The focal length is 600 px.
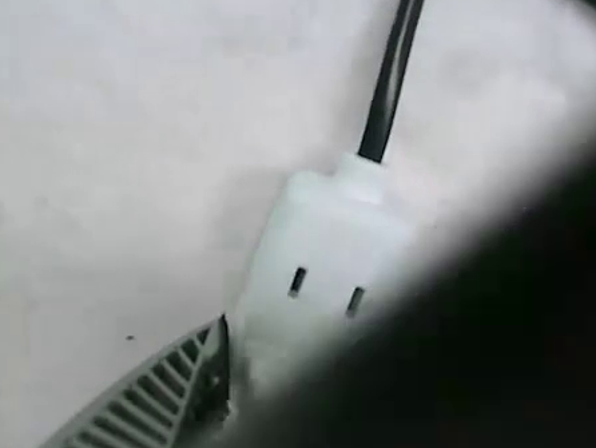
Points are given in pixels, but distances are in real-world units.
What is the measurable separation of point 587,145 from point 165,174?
0.100m

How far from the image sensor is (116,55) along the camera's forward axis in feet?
0.453

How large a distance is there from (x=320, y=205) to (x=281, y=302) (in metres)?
0.023

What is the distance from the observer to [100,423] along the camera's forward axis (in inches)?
3.57

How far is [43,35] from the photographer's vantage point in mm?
137

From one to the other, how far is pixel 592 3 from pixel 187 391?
0.116 metres

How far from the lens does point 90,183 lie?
14.7 centimetres

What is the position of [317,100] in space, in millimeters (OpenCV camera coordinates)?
(4, -29, 142)

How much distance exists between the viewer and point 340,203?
5.00 inches

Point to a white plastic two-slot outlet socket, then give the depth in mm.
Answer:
[321, 277], 131 mm

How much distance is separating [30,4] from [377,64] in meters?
0.080

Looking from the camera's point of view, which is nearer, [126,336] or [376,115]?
[376,115]

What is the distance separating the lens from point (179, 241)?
153mm

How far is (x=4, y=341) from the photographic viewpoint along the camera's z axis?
161mm

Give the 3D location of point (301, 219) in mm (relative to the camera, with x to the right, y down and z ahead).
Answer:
(1, -1, 126)

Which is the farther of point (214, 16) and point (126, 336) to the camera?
point (126, 336)

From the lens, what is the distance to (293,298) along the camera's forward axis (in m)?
0.131
